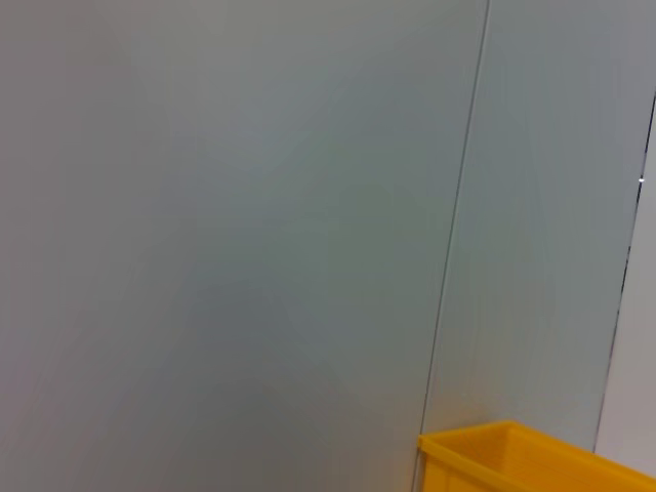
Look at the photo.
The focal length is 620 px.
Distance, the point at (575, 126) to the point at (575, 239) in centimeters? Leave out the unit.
12.5

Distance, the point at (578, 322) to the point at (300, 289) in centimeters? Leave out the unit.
44.9

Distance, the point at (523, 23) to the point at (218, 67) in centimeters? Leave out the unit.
32.1

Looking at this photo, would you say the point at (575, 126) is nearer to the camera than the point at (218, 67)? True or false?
false

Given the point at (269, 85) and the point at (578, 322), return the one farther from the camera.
point at (578, 322)

